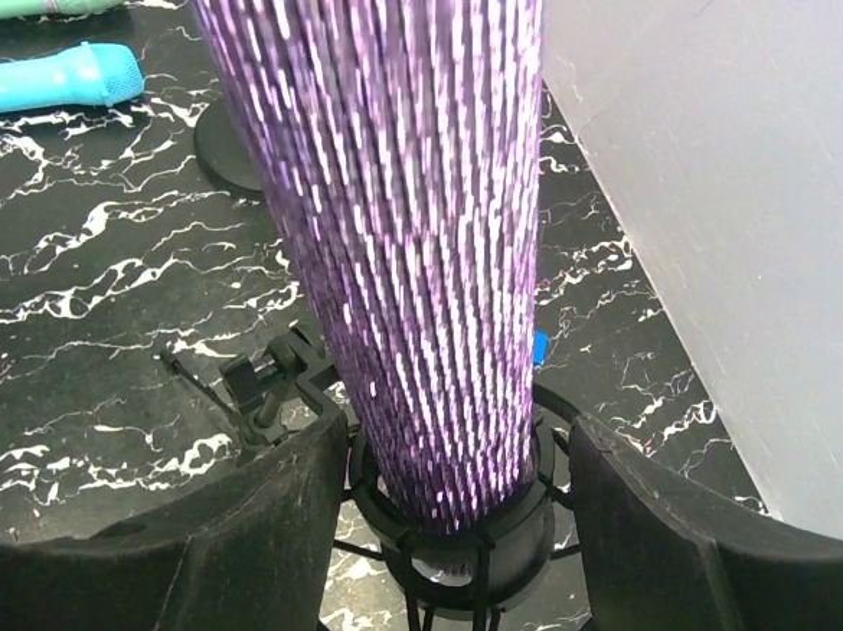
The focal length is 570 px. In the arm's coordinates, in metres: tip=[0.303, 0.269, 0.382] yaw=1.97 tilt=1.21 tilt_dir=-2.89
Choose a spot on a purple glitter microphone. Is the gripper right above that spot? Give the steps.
Purple glitter microphone: pixel (389, 114)
Where the gripper would land: (456, 426)
Error right in the image ≈ -0.039 m
Error up in the image ≈ 0.026 m
Image right, in the arm's axes = (cos(yaw), sin(yaw)) = (cos(1.97), sin(1.97)) = (-0.389, 0.921)
Image up, in the arm's axes = (-sin(yaw), cos(yaw)) = (-0.921, -0.389)
Move = error right · image right + error up · image up = -0.039 · (-0.389, 0.921) + 0.026 · (-0.921, -0.389) = (-0.009, -0.046) m
Target = tip + move = (0.303, 0.269) + (-0.009, -0.046) = (0.294, 0.223) m
Length of the move = √((-0.009)² + (-0.046)²) = 0.047 m
Lined up (within 0.02 m)? 0.047 ≥ 0.02, so no
